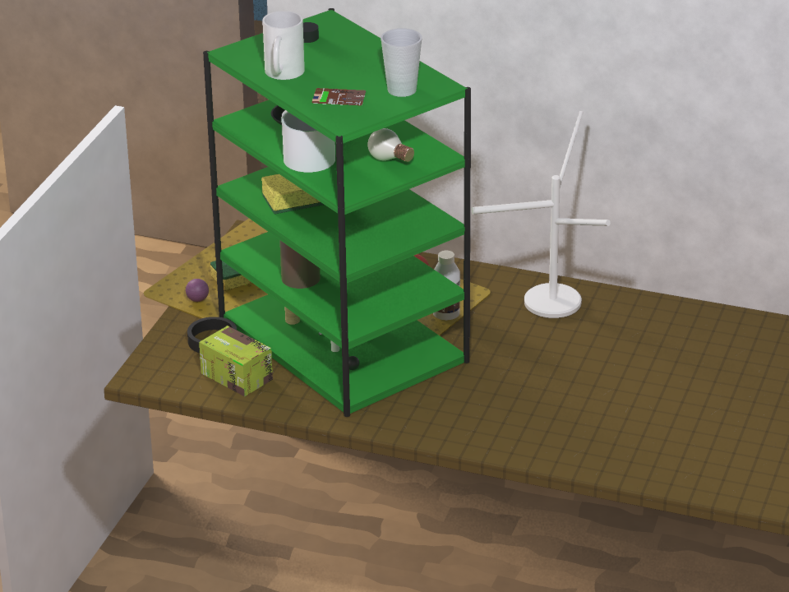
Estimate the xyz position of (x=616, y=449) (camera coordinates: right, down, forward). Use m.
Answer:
(0.386, 0.266, 4.265)

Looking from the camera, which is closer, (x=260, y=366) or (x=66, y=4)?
(x=260, y=366)

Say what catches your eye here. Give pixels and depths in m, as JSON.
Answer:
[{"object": "cup", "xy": [401, 60], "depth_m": 4.125}, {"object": "box", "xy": [236, 360], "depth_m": 4.386}]

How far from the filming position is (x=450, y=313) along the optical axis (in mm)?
4606

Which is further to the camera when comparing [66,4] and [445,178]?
[66,4]

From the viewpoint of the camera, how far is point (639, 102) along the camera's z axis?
15.604ft

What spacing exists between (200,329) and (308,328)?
0.670 ft

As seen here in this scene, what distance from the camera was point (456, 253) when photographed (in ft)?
16.686

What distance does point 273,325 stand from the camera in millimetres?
4577

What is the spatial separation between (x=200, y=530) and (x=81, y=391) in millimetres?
462

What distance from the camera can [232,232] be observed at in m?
4.891

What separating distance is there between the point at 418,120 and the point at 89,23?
1.305 metres

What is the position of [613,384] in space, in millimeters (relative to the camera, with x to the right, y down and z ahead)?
(395, 159, 4432)

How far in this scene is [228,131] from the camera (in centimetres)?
435.8

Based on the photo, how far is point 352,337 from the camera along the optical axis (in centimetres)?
429.2

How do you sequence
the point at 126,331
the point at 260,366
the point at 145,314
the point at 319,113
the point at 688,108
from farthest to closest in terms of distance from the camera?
1. the point at 145,314
2. the point at 126,331
3. the point at 688,108
4. the point at 260,366
5. the point at 319,113

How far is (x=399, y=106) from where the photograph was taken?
4.142 meters

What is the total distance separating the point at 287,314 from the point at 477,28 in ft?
2.295
